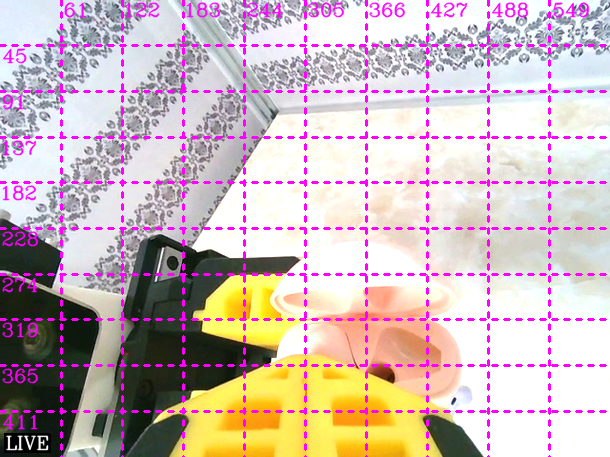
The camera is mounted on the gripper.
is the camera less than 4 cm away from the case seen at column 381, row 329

no

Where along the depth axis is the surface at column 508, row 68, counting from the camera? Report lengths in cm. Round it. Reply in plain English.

In this image, the depth of the surface at column 508, row 68 is roughly 54 cm.

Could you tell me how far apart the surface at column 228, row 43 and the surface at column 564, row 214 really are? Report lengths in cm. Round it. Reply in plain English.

The vector from the surface at column 228, row 43 to the surface at column 564, row 214 has a length of 68 cm.

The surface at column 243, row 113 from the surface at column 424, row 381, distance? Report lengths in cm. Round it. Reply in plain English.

As the crow flies, the surface at column 243, row 113 to the surface at column 424, row 381 is 85 cm.

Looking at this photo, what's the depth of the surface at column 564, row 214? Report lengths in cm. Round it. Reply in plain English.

The image puts the surface at column 564, row 214 at a depth of 42 cm.

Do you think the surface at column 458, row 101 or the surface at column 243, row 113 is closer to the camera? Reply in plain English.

Looking at the surface at column 458, row 101 and the surface at column 243, row 113, the camera sits closer to the surface at column 458, row 101.

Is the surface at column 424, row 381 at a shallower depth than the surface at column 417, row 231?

yes

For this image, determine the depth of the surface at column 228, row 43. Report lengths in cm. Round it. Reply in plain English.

The surface at column 228, row 43 lies at roughly 77 cm from the camera.

